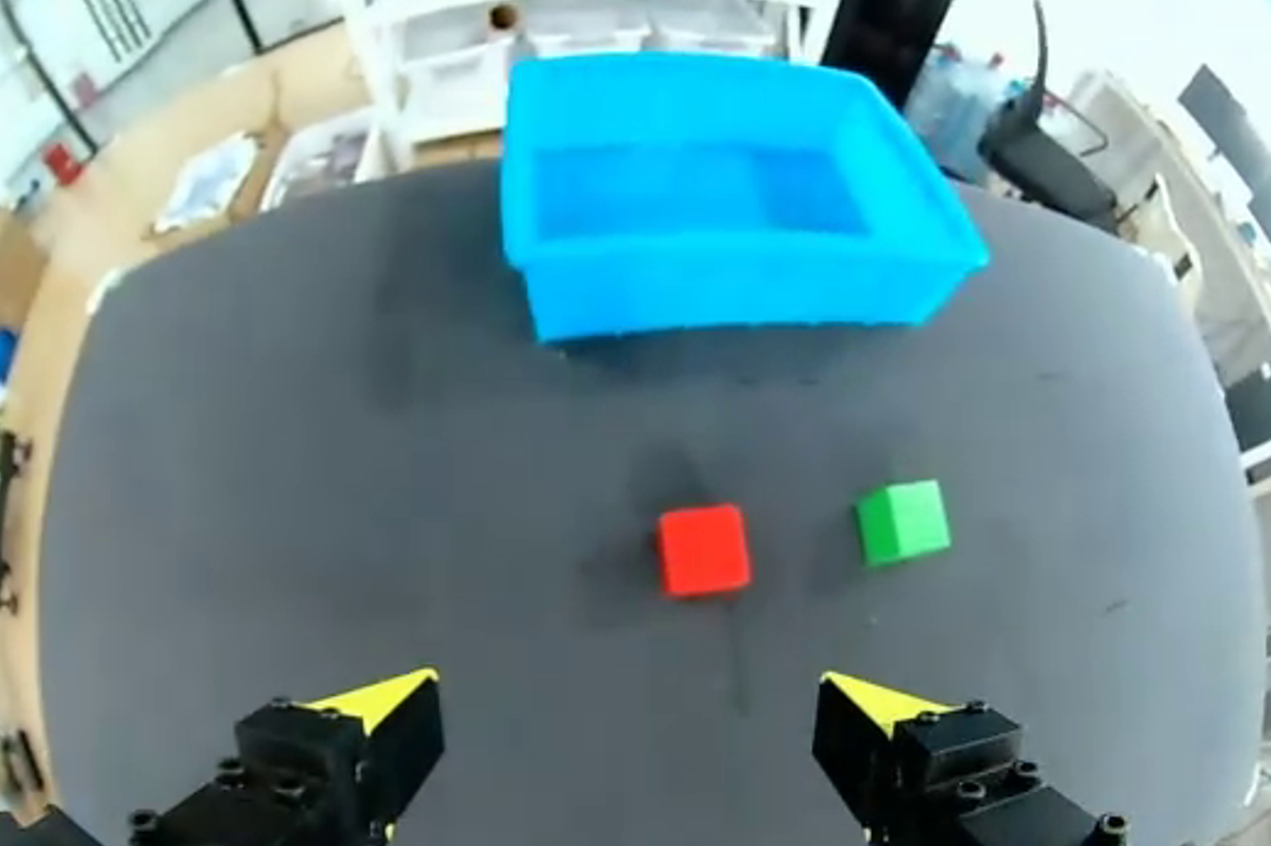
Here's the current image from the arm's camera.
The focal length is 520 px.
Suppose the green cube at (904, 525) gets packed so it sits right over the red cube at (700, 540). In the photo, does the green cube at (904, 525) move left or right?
left

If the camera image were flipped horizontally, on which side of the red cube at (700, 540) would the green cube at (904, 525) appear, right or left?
left

